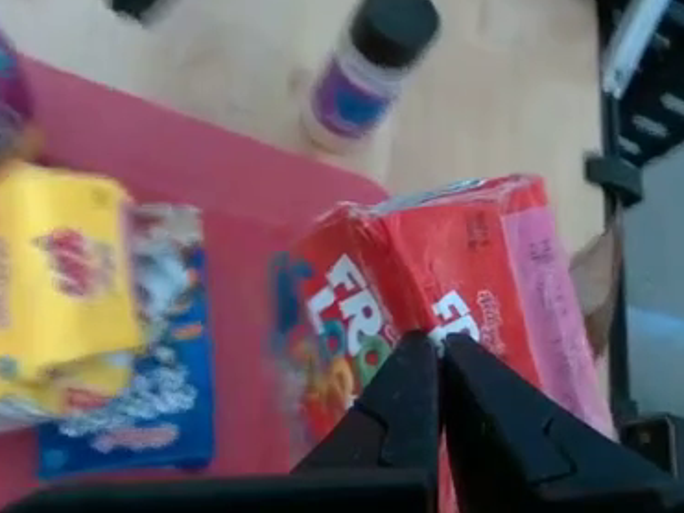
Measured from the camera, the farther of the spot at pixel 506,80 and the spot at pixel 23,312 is the spot at pixel 506,80.
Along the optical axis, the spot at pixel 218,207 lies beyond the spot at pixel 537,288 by 22.3 cm.
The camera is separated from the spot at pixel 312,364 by 13.6 cm.
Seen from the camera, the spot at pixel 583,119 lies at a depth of 48.8 cm.
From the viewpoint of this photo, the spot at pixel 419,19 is 30.5 cm away.
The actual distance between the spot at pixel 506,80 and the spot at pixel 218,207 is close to 26.4 cm.
